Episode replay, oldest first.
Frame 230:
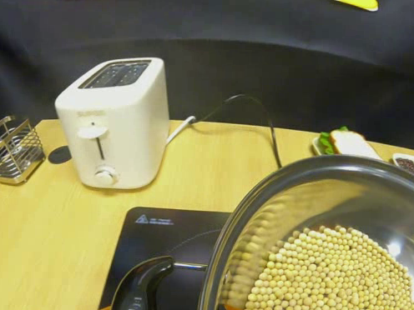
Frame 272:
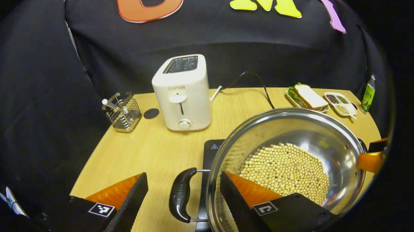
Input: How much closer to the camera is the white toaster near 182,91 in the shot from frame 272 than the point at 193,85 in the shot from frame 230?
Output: 11.5 in
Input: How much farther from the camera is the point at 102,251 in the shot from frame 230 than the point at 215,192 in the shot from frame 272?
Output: 5.3 in
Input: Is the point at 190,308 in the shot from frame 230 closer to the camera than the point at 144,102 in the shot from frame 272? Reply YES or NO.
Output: YES
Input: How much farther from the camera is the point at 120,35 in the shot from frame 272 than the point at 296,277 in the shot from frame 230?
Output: 8.2 in
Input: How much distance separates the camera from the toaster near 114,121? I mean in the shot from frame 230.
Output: 11.3 in
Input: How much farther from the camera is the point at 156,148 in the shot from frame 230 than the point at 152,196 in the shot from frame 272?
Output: 6.6 in
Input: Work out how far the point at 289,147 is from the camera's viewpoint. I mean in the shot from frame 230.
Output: 19.2 in
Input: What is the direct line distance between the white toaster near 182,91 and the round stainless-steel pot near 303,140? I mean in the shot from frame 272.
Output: 10.1 in
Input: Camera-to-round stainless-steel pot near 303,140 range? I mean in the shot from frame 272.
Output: 8.6 in
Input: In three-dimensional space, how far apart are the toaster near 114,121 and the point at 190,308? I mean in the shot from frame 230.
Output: 9.2 in
